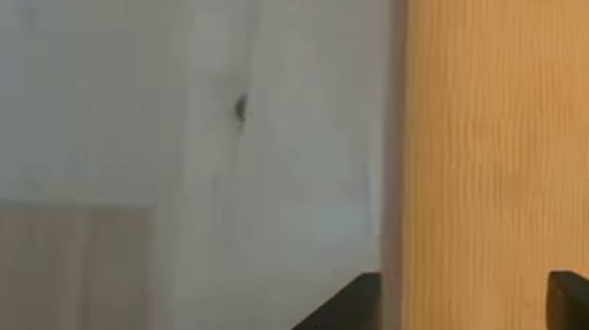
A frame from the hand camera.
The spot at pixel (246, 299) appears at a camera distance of 0.148 m.
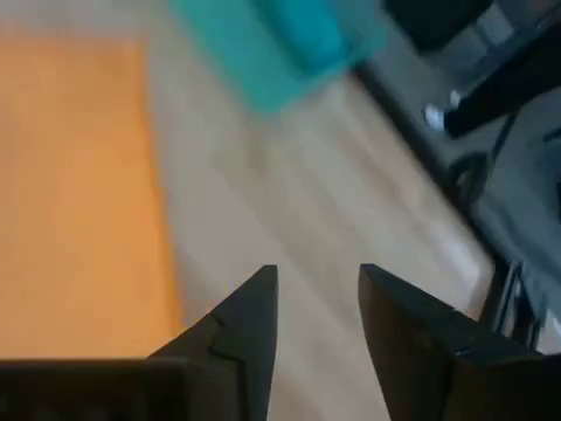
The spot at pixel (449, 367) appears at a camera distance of 0.060 m.
